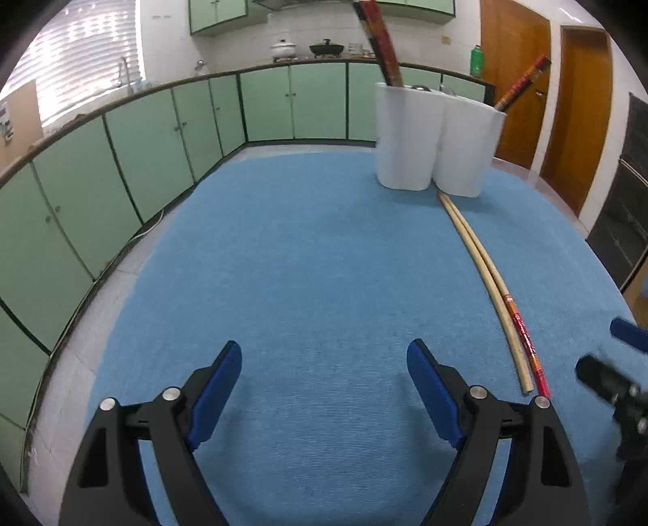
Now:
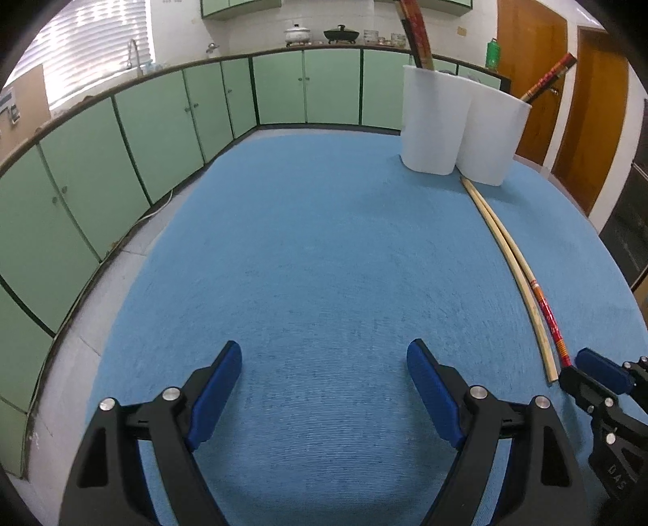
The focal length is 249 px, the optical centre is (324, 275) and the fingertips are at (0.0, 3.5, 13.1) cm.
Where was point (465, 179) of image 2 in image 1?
[442, 193]
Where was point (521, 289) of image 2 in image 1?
[494, 302]
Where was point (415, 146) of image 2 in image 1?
[389, 164]
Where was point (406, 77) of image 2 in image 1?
[377, 95]
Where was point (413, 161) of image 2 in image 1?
[388, 178]
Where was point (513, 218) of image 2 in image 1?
[490, 229]
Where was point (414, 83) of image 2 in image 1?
[385, 101]
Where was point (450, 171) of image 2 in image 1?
[426, 186]
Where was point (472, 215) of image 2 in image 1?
[447, 229]
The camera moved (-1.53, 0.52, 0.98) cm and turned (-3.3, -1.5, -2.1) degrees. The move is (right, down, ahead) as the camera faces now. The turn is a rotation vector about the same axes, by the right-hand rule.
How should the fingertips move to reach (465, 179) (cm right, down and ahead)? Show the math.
In image 1: (442, 193)
Lens distortion: too large to triangulate
Depth ~ 24.1 cm
Right of the camera ~ 16.6 cm
Down from the camera ~ -11.1 cm
From the fingertips = (right, down, depth) - fingertips = (16.6, -11.1, 24.1) - (0.0, 3.5, 13.1) = (16.6, -14.6, 11.0) cm
Would the fingertips close on that exact spot? no
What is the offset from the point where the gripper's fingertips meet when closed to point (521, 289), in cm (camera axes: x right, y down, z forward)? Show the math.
In image 1: (494, 302)
Lens distortion: too large to triangulate
Depth ~ 14.4 cm
Right of the camera ~ 14.9 cm
Down from the camera ~ 1.1 cm
From the fingertips = (right, down, depth) - fingertips = (14.9, 1.1, 14.4) - (0.0, 3.5, 13.1) = (14.9, -2.4, 1.3) cm
Would the fingertips close on that exact spot? no
